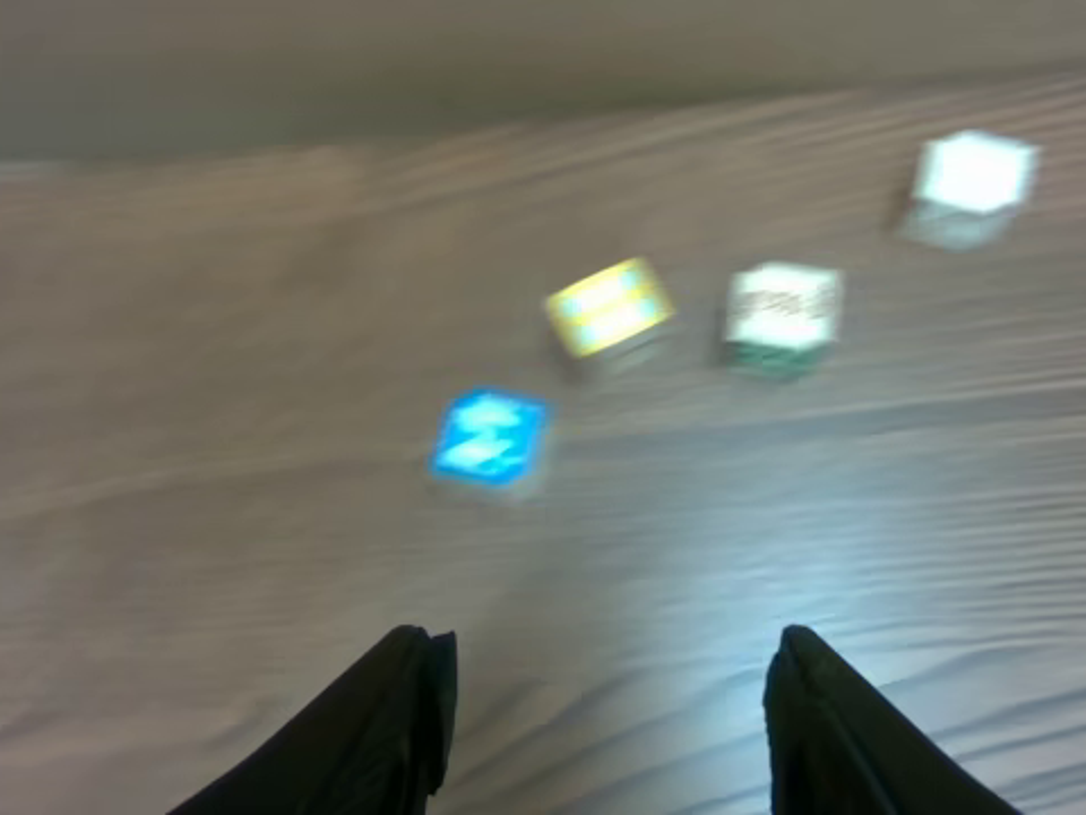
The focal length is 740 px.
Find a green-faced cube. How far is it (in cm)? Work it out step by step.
Location: (786, 297)
Opposite edges: (774, 373), (790, 263)
Apparent span = √((790 − 774)² + (373 − 263)²) = 111 px
Physical span ≈ 4.3 cm
Distance from the camera = focal length × physical span / apparent span = 740 × 4.3 / 111 = 28.7 cm
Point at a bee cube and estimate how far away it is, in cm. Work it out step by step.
Location: (976, 168)
Opposite edges: (918, 176), (1018, 205)
Apparent span = √((1018 − 918)² + (205 − 176)²) = 104 px
Physical span ≈ 3.9 cm
Distance from the camera = focal length × physical span / apparent span = 740 × 3.9 / 104 = 27.8 cm
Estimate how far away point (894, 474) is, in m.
0.279
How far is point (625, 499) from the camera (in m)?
0.282
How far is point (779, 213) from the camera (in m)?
0.325
